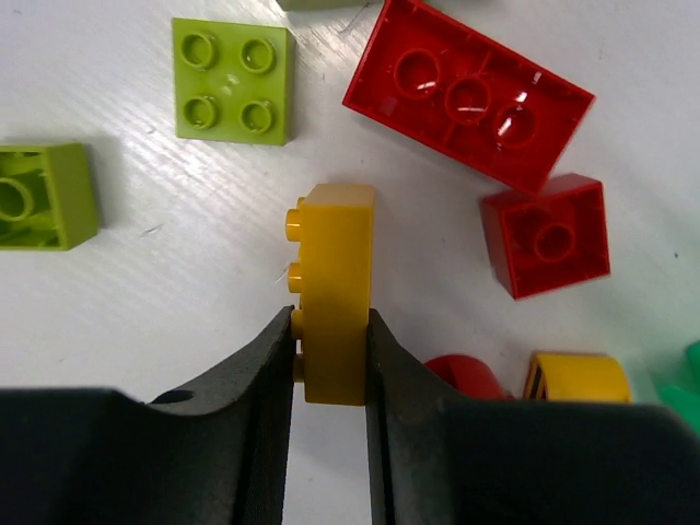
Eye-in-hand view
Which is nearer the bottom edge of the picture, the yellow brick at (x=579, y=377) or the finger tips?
the yellow brick at (x=579, y=377)
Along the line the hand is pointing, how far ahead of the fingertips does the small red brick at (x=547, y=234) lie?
0.5 in
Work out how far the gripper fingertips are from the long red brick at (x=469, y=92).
3.3 in
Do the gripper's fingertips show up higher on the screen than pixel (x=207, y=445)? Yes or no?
yes
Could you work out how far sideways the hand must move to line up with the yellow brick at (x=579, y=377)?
right: 3.6 in
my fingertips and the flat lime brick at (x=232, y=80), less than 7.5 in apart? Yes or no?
yes
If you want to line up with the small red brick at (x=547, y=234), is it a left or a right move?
right
